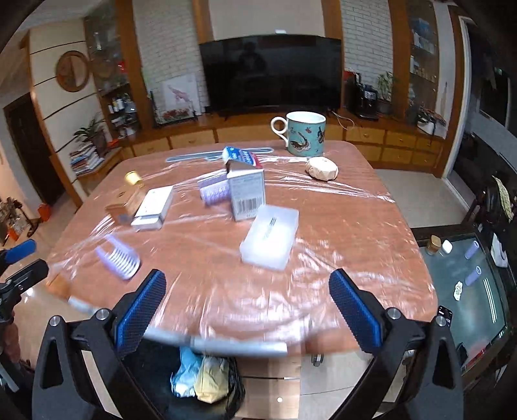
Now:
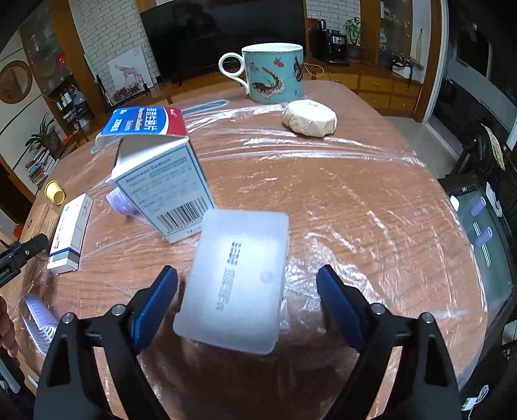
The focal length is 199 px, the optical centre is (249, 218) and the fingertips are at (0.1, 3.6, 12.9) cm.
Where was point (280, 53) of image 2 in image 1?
[310, 124]
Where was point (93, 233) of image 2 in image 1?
[176, 210]
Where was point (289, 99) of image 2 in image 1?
[312, 154]
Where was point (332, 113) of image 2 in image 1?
[335, 166]
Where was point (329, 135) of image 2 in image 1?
[331, 180]
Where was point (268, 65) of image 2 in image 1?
[301, 131]
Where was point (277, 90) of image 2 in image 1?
[305, 148]
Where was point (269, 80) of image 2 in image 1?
[301, 140]
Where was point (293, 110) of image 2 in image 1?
[312, 163]
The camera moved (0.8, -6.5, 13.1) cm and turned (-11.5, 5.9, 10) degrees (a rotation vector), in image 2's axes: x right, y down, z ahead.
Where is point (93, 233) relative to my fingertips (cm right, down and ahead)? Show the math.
Same point in image 1: (176, 210)
Lens distortion: too large to triangulate
Estimated depth: about 16.4 cm
Right of the camera: about -16.5 cm
Down from the camera: about 1.6 cm
Offset = (right, down, depth) - fingertips = (-16.5, 1.6, 16.4) - (0.1, 3.6, 12.9) = (-16.6, -2.0, 3.5) cm
Between the fingers? no
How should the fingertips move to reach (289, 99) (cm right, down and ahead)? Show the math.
Same point in image 1: (312, 154)
Lens distortion: noticeable, but triangulation still works here
Corrected for the turn = (312, 154) rotated by (11.5, -5.9, -10) degrees = (279, 99)
Disparity in x = 279 - 289 = -10 px
Pixels from centre = 279 - 249 = 30 px
Depth = (focal length * move right - pixels from centre * move ahead) / disparity = (199 * 0.8 - 30 * 13.1) / (-10) = (159.2 - 393) / (-10) = -233.8 / (-10) = 23.4 cm
Right of the camera: about 5.5 cm
Down from the camera: about -16.3 cm
Offset = (right, down, depth) - fingertips = (5.5, -16.3, 23.4) - (0.1, 3.6, 12.9) = (5.4, -19.9, 10.5) cm
Between the fingers? no
